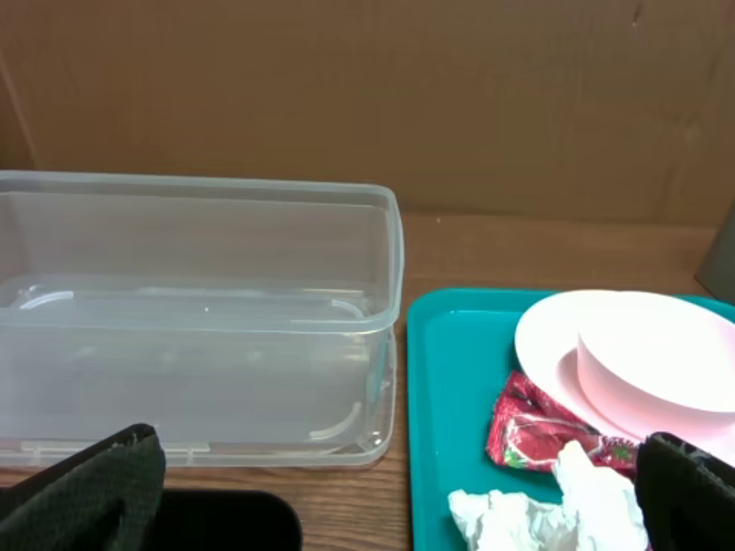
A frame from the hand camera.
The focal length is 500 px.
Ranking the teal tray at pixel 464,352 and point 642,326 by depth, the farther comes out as the teal tray at pixel 464,352.
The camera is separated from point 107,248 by 0.420m.
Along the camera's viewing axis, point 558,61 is 0.517m out.
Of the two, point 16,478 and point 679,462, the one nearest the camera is point 679,462.
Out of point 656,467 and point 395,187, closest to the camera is point 656,467.
